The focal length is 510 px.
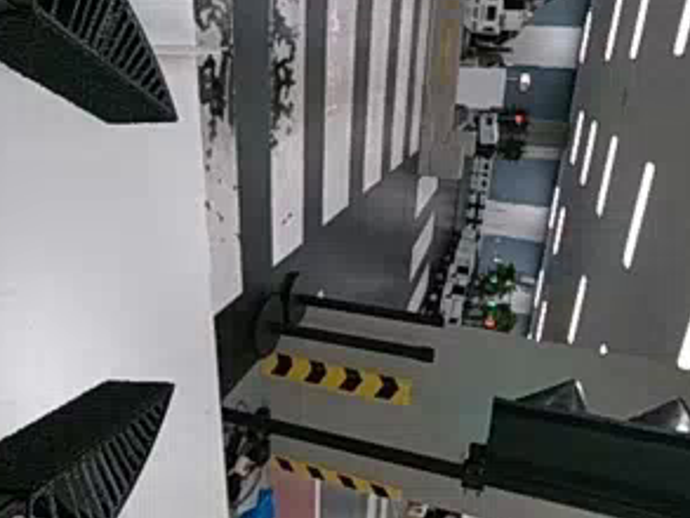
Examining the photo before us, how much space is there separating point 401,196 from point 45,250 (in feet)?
18.074

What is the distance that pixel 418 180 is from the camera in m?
6.673

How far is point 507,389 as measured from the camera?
2.549m

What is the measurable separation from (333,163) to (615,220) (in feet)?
17.225

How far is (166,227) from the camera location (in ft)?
1.836

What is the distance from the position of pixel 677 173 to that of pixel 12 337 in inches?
221.46

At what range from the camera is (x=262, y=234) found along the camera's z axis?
2.536 metres

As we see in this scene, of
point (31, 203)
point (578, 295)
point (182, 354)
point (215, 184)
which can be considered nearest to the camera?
point (31, 203)

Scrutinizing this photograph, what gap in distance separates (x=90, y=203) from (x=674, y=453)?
69.15 inches

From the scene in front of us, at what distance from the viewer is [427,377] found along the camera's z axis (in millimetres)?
2623

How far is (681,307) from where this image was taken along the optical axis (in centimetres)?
417.1

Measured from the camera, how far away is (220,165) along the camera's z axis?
206.0 cm

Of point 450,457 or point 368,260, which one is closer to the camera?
point 450,457

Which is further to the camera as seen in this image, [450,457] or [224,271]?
[450,457]

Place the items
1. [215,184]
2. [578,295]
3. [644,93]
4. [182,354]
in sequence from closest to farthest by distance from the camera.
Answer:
[182,354], [215,184], [644,93], [578,295]

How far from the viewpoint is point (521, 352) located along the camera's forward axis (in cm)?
288.6

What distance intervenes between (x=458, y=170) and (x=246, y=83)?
16.039ft

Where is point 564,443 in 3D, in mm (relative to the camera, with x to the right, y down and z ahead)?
(703, 594, 1623)

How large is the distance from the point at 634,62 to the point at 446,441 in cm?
697.7

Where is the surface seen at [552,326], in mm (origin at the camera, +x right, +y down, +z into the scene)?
(4330, 1401, 10569)

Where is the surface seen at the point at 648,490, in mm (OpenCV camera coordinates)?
(934, 714, 1546)

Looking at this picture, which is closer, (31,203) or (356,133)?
(31,203)

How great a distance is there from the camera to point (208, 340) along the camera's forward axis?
0.679 meters
